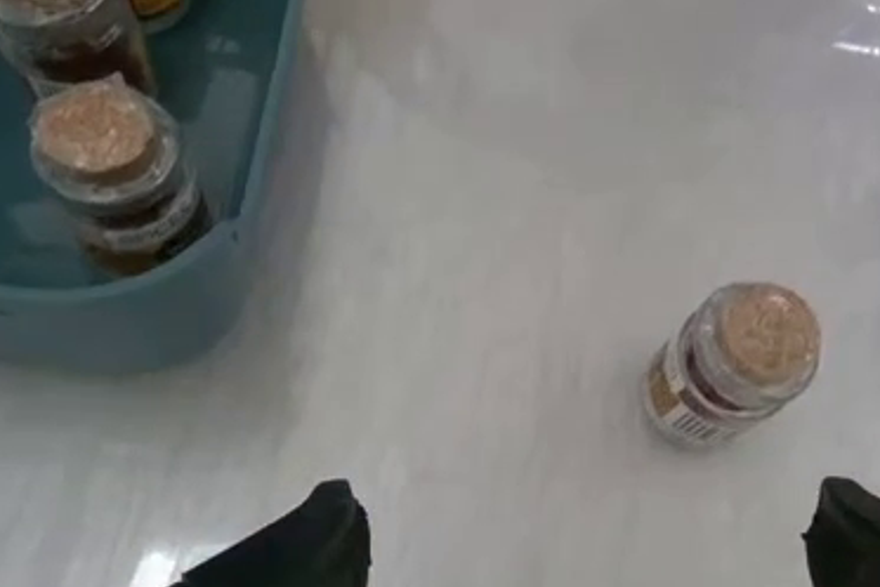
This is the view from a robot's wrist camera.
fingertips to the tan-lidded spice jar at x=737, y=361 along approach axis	10.9 cm
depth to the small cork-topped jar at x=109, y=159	19.4 cm
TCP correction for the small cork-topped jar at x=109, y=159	Left: 11.5 cm and up: 4.5 cm
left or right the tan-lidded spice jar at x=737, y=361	Right
